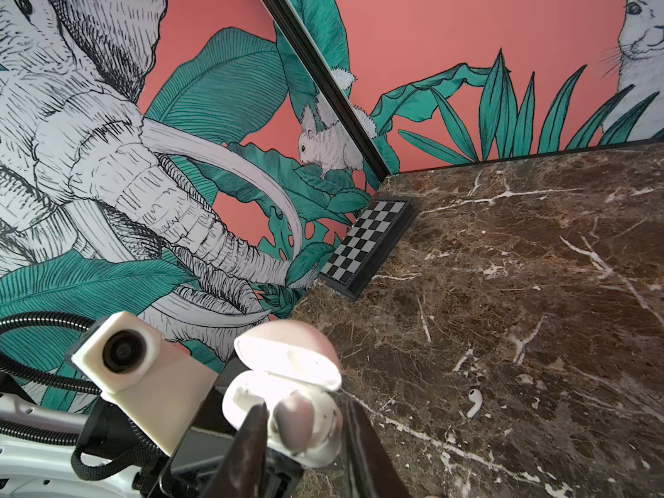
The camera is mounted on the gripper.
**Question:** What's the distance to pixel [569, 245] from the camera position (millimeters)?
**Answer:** 425 millimeters.

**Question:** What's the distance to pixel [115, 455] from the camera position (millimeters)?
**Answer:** 186 millimeters.

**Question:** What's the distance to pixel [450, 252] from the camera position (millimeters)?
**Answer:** 540 millimeters.

